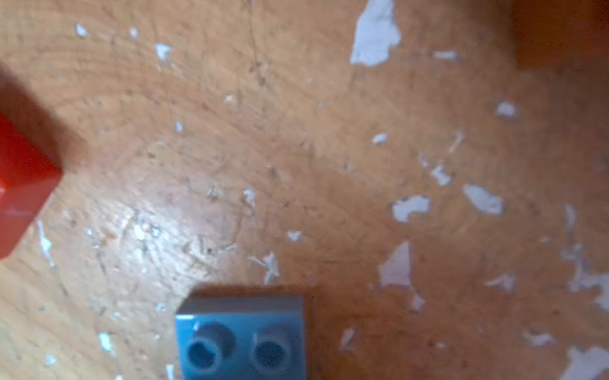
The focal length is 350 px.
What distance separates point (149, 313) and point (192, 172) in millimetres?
40

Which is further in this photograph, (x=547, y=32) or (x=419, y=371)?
(x=419, y=371)

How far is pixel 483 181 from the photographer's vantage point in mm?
86

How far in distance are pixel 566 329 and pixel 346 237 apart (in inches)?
2.21

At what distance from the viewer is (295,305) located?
8.2 centimetres

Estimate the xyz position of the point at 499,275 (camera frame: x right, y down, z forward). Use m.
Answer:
(0.045, 0.019, 0.089)

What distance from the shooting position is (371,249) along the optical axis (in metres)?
0.088

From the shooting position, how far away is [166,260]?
89 mm

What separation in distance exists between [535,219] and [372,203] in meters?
0.036

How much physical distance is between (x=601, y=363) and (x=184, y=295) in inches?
4.12

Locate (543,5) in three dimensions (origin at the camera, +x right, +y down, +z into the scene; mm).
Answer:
(41, -30, 72)

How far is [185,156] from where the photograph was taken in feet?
0.278

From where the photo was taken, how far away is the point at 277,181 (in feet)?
0.282

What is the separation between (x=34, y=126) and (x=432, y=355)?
11.7 centimetres

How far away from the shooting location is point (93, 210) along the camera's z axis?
0.285 feet

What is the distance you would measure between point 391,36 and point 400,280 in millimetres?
52

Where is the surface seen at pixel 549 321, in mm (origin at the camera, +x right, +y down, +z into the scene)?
(58, 30, 91)

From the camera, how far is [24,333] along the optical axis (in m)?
0.093

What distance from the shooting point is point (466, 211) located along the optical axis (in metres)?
0.087
